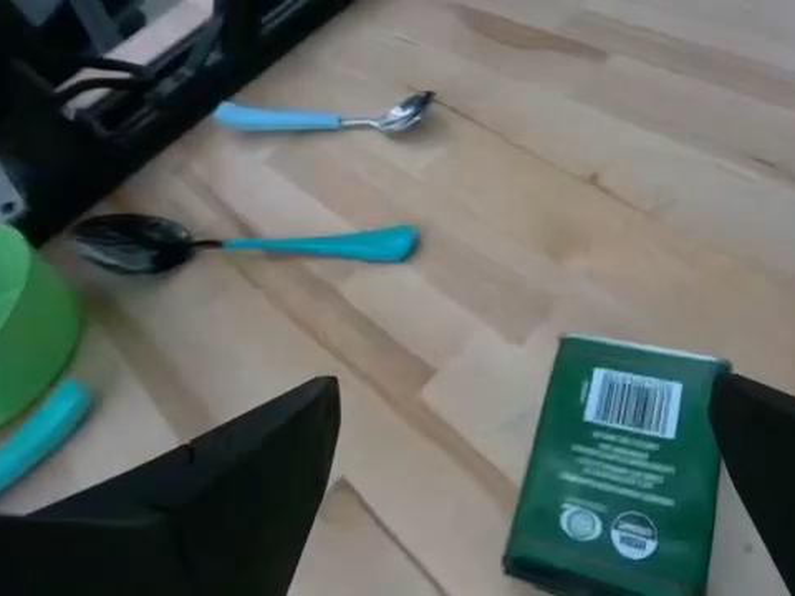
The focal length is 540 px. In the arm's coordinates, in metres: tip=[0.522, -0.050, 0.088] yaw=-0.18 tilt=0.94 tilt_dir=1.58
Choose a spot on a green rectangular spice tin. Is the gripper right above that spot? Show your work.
Green rectangular spice tin: pixel (611, 530)
Spot straight below the gripper: (567, 482)
Gap right in the image ~ 0.012 m
Gap up in the image ~ -0.014 m
Image right, in the arm's axes = (cos(yaw), sin(yaw)) = (cos(-0.18), sin(-0.18)) = (0.984, -0.179)
Image up, in the arm's axes = (-sin(yaw), cos(yaw)) = (0.179, 0.984)
Move = gap right * image right + gap up * image up = 0.012 * (0.984, -0.179) + (-0.014) * (0.179, 0.984) = (0.009, -0.016) m
New position = tip + move = (0.522, -0.050) + (0.009, -0.016) = (0.531, -0.066) m
Distance to move = sqrt(0.009**2 + (-0.016)**2) = 0.018 m
Lined up (within 0.02 m)? 0.018 < 0.02, so yes
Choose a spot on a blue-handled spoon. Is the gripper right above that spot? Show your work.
Blue-handled spoon: pixel (136, 245)
Spot straight below the gripper: (567, 482)
Gap right in the image ~ -0.228 m
Gap up in the image ~ 0.145 m
Image right, in the arm's axes = (cos(yaw), sin(yaw)) = (cos(-0.18), sin(-0.18)) = (0.984, -0.179)
Image up, in the arm's axes = (-sin(yaw), cos(yaw)) = (0.179, 0.984)
Move = gap right * image right + gap up * image up = -0.228 * (0.984, -0.179) + 0.145 * (0.179, 0.984) = (-0.198, 0.183) m
New position = tip + move = (0.522, -0.050) + (-0.198, 0.183) = (0.324, 0.133) m
Distance to move = sqrt((-0.198)**2 + 0.183**2) = 0.270 m
Lined up (within 0.02 m)? 0.270 >= 0.02, so no
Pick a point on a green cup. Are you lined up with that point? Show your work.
Green cup: pixel (12, 307)
Spot straight below the gripper: (567, 482)
Gap right in the image ~ -0.250 m
Gap up in the image ~ 0.091 m
Image right, in the arm's axes = (cos(yaw), sin(yaw)) = (cos(-0.18), sin(-0.18)) = (0.984, -0.179)
Image up, in the arm's axes = (-sin(yaw), cos(yaw)) = (0.179, 0.984)
Move = gap right * image right + gap up * image up = -0.250 * (0.984, -0.179) + 0.091 * (0.179, 0.984) = (-0.230, 0.134) m
New position = tip + move = (0.522, -0.050) + (-0.230, 0.134) = (0.292, 0.084) m
Distance to move = sqrt((-0.230)**2 + 0.134**2) = 0.266 m
Lined up (within 0.02 m)? 0.266 >= 0.02, so no
